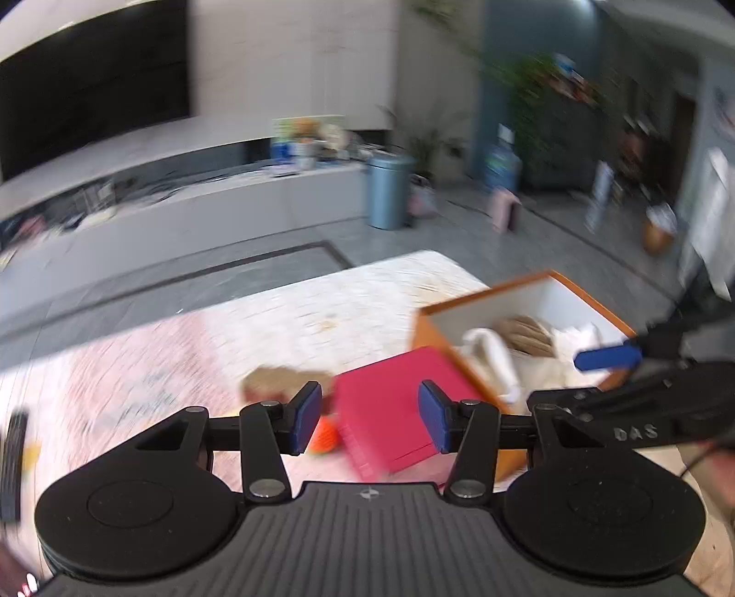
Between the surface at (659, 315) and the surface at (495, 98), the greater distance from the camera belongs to the surface at (495, 98).
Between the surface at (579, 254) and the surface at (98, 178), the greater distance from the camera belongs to the surface at (579, 254).
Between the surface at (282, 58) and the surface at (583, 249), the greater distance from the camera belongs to the surface at (583, 249).
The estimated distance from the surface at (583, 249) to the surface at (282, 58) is 7 ft.
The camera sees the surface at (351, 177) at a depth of 6 ft.
